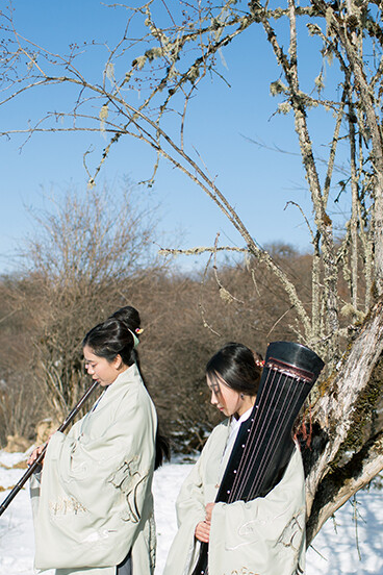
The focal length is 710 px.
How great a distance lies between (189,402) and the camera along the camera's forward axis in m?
12.4

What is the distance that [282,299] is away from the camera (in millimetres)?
4482

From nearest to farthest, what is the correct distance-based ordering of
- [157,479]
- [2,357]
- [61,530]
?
1. [61,530]
2. [157,479]
3. [2,357]

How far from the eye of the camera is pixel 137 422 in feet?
10.1

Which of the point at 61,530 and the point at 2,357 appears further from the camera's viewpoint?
the point at 2,357

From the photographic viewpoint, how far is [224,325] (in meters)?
11.3

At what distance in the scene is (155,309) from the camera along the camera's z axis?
12867mm

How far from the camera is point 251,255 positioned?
10.8 ft

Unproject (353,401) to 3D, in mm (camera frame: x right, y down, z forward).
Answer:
(674, 475, 2887)

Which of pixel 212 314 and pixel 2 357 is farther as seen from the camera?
pixel 2 357

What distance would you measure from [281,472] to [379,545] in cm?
446

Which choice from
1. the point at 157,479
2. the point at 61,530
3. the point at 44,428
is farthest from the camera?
the point at 44,428

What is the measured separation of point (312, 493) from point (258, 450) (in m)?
0.79

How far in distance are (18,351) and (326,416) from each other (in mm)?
11472

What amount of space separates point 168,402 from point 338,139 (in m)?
9.74

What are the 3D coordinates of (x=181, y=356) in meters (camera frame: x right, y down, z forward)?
(-0.17, 1.25, 12.66)

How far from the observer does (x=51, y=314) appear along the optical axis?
12.3 metres

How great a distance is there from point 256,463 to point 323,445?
629 millimetres

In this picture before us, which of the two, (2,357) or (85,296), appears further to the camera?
(2,357)

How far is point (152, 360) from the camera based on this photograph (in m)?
12.4

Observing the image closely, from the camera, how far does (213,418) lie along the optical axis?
1221 centimetres

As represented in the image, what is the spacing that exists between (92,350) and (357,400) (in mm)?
1170

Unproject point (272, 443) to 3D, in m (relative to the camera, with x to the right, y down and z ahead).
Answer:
(0.28, 0.54, 2.41)
